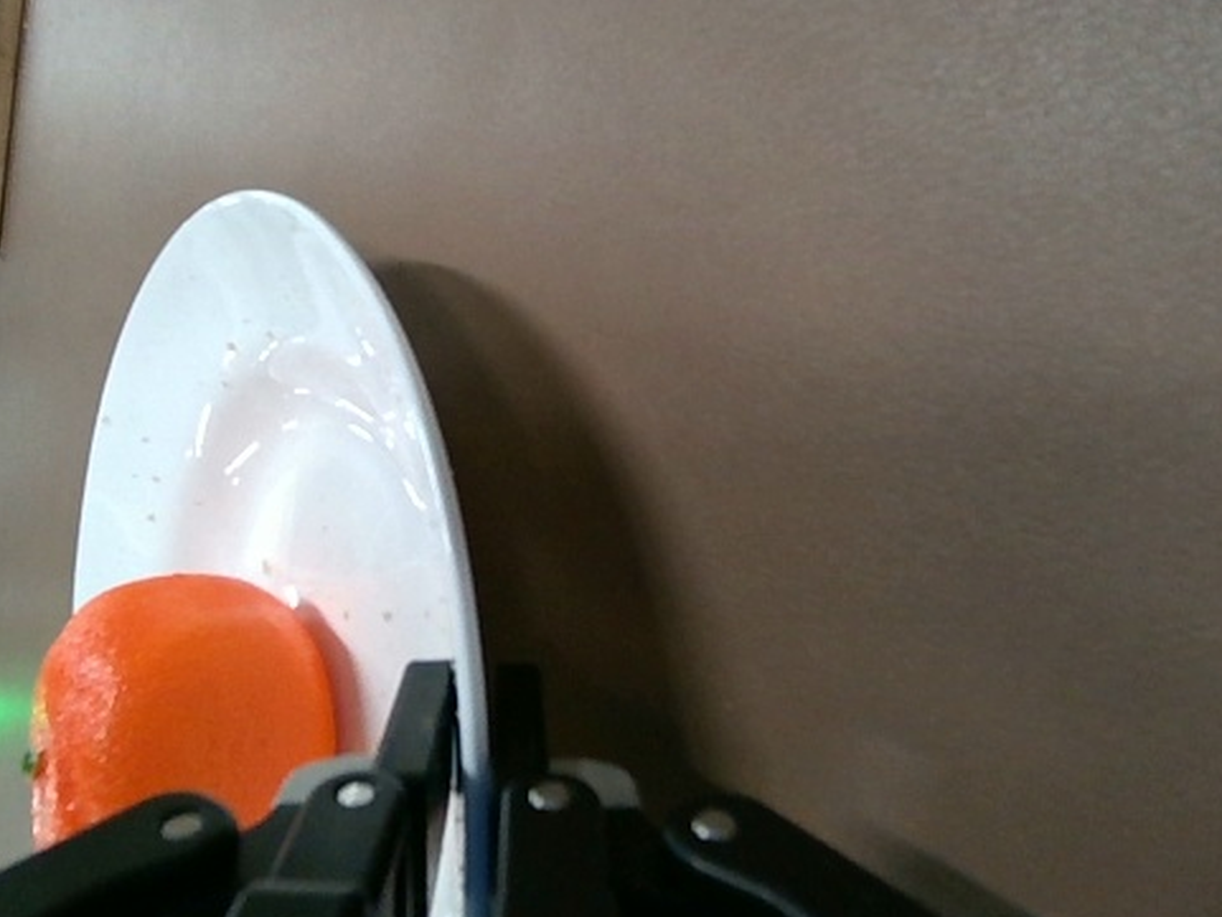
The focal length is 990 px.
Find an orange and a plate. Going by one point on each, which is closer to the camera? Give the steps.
Orange: at (184, 699), depth ≈ 19.4 cm
Plate: at (273, 494), depth ≈ 25.1 cm
Depths: 19.4 < 25.1
Answer: orange
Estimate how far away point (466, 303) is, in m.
0.20
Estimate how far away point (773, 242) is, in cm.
14.1
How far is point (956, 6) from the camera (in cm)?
12.0
